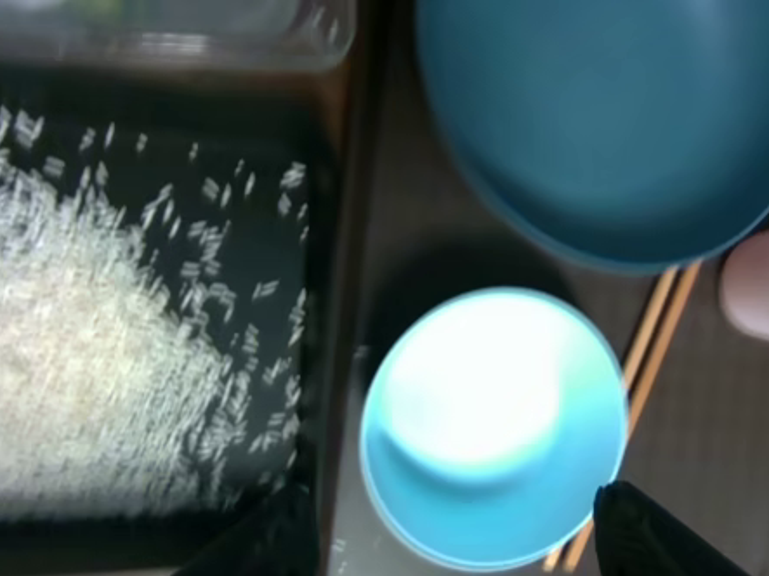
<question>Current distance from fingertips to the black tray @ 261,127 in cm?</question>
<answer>21 centimeters</answer>
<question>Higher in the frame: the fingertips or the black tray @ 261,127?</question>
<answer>the black tray @ 261,127</answer>
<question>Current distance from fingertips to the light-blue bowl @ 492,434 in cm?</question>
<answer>20 centimeters</answer>
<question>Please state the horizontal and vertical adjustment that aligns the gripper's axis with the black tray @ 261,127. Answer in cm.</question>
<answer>left: 9 centimeters, up: 4 centimeters</answer>
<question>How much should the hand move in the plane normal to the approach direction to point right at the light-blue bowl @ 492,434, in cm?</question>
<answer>right: 2 centimeters, down: 11 centimeters</answer>
